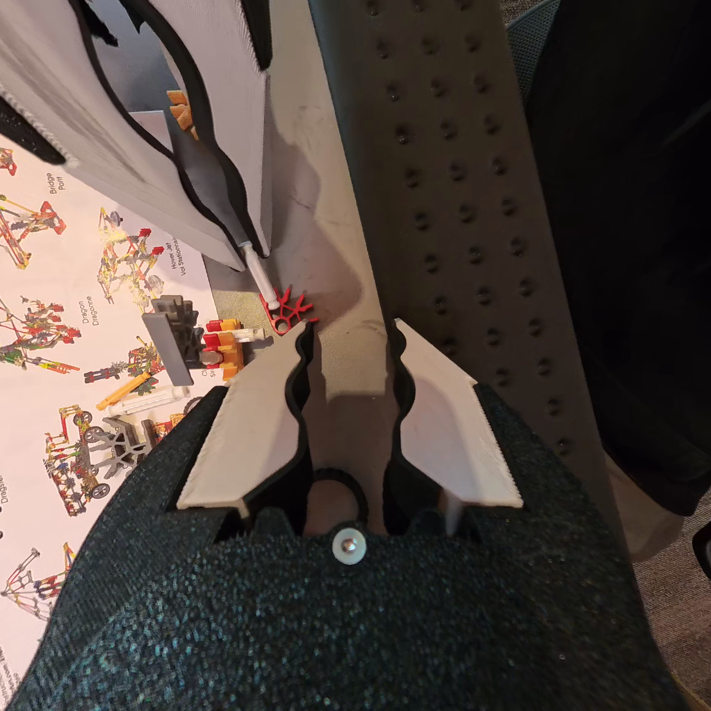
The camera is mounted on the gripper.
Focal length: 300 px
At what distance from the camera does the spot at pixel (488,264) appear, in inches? The spot at pixel (488,264) sits about 6.0 inches away.
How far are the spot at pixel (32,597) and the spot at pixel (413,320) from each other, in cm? It comes to 21.8 centimetres.
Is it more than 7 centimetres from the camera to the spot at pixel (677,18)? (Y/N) Y
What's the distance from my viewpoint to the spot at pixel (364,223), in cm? Estimated at 16.1 centimetres.
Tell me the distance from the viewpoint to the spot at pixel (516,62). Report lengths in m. 0.269 metres.
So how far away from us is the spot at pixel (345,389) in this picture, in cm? Depth: 16.3 centimetres.
